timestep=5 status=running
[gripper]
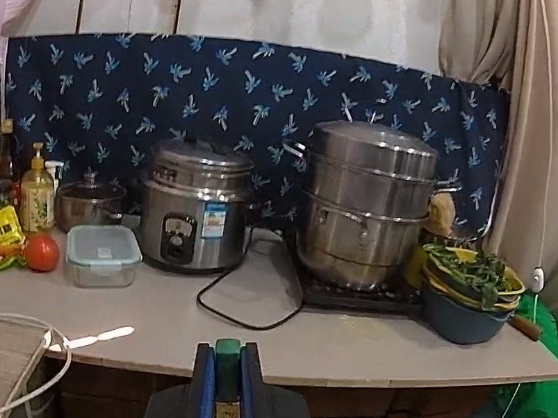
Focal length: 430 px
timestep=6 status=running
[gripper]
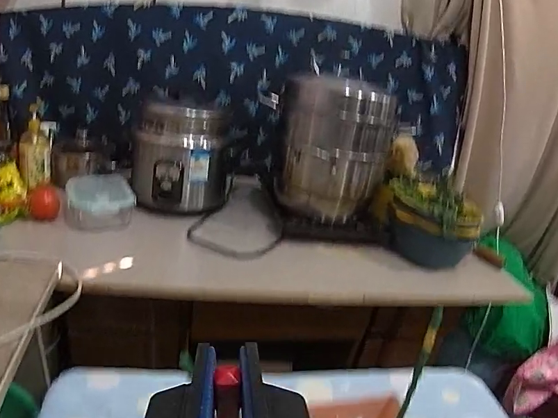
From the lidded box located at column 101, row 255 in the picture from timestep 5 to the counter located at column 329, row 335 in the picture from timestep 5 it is 461mm.
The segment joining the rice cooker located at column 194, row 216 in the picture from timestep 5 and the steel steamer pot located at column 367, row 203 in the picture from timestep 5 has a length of 344mm.
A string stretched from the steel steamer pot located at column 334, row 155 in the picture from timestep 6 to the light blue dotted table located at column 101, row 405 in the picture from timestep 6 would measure 678mm.
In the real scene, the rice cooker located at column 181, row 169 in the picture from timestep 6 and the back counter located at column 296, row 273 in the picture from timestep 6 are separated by 350mm, point to point.
